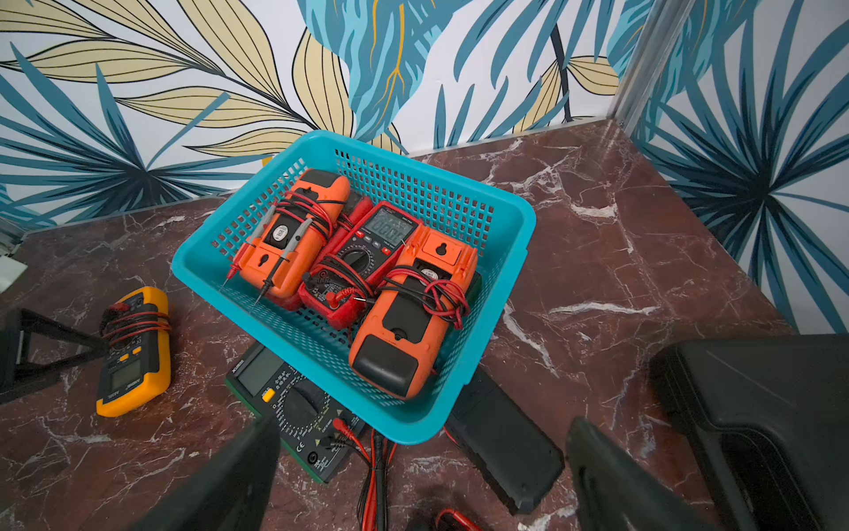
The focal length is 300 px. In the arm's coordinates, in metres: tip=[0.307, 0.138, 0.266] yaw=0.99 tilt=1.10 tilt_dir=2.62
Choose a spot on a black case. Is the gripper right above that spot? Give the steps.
Black case: at (514, 454)
Going straight down, the gripper lands at: (446, 477)
Gap right in the image ≈ 0.062 m
Gap up in the image ≈ 0.013 m
Image right, in the arm's axes = (cos(yaw), sin(yaw)) = (cos(0.99), sin(0.99)) = (0.549, 0.836)
Image up, in the arm's axes = (-sin(yaw), cos(yaw)) = (-0.836, 0.549)
Move = gap right * image right + gap up * image up = 0.062 * (0.549, 0.836) + 0.013 * (-0.836, 0.549) = (0.023, 0.059) m
New position = tip + move = (0.307, 0.138) + (0.023, 0.059) = (0.330, 0.197) m
Length of the move = sqrt(0.023^2 + 0.059^2) = 0.063 m
Lined up (within 0.02 m)? 0.063 >= 0.02, so no
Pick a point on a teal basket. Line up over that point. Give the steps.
Teal basket: at (467, 209)
Going straight down, the gripper lands at: (446, 477)
Gap right in the image ≈ 0.043 m
Gap up in the image ≈ 0.265 m
Image right, in the arm's axes = (cos(yaw), sin(yaw)) = (cos(0.99), sin(0.99)) = (0.549, 0.836)
Image up, in the arm's axes = (-sin(yaw), cos(yaw)) = (-0.836, 0.549)
Move = gap right * image right + gap up * image up = 0.043 * (0.549, 0.836) + 0.265 * (-0.836, 0.549) = (-0.198, 0.181) m
New position = tip + move = (0.307, 0.138) + (-0.198, 0.181) = (0.109, 0.319) m
Length of the move = sqrt((-0.198)^2 + 0.181^2) = 0.268 m
Lined up before the move (within 0.02 m)? 0.268 >= 0.02, so no
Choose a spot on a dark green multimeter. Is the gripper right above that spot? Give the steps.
Dark green multimeter: at (275, 391)
Going straight down, the gripper lands at: (446, 477)
Gap right in the image ≈ -0.185 m
Gap up in the image ≈ 0.071 m
Image right, in the arm's axes = (cos(yaw), sin(yaw)) = (cos(0.99), sin(0.99)) = (0.549, 0.836)
Image up, in the arm's axes = (-sin(yaw), cos(yaw)) = (-0.836, 0.549)
Move = gap right * image right + gap up * image up = -0.185 * (0.549, 0.836) + 0.071 * (-0.836, 0.549) = (-0.161, -0.116) m
New position = tip + move = (0.307, 0.138) + (-0.161, -0.116) = (0.146, 0.022) m
Length of the move = sqrt((-0.161)^2 + (-0.116)^2) = 0.198 m
Lined up (within 0.02 m)? 0.198 >= 0.02, so no
